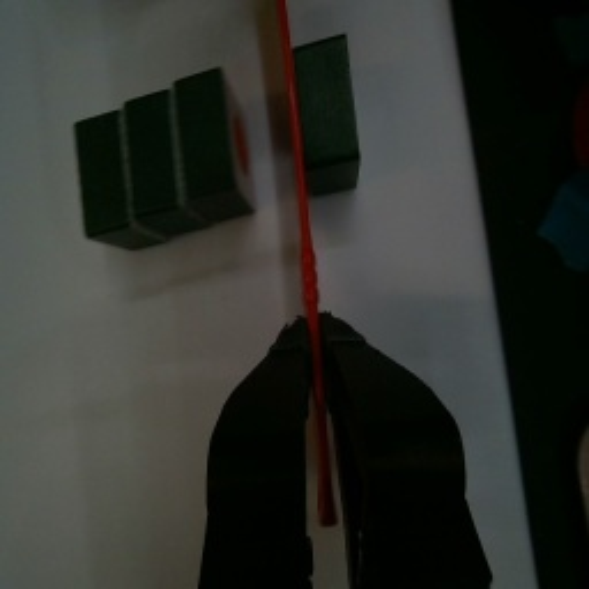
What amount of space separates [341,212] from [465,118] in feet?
0.205

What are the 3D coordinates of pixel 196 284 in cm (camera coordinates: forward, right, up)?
(17.1, -4.8, 0.4)

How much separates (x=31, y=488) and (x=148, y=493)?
64 mm

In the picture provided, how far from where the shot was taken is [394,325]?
16.0 cm

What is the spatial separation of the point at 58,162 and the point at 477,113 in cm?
20.3

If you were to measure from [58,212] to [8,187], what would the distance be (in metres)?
0.031

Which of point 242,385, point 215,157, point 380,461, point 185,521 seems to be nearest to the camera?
point 380,461

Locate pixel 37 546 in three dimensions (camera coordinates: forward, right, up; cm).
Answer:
(18.1, -13.2, -9.5)

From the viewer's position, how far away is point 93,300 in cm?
18.0

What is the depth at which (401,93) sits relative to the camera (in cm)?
16.1

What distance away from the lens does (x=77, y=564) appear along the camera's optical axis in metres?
0.179

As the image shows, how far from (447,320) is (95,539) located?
0.187 meters

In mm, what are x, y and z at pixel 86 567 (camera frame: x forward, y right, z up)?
(178, -105, -102)

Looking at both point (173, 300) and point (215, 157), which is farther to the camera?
point (173, 300)

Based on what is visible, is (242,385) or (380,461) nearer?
(380,461)

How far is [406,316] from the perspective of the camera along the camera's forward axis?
16.0 cm

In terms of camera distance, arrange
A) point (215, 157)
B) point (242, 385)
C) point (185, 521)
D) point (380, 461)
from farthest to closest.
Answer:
point (185, 521) → point (215, 157) → point (242, 385) → point (380, 461)

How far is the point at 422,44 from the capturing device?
0.160 metres

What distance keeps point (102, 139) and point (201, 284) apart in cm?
6.1

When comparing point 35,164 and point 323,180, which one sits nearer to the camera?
point 323,180

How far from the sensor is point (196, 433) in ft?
0.558

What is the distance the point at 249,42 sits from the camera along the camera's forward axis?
17.0 cm

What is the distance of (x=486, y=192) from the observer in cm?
15.4
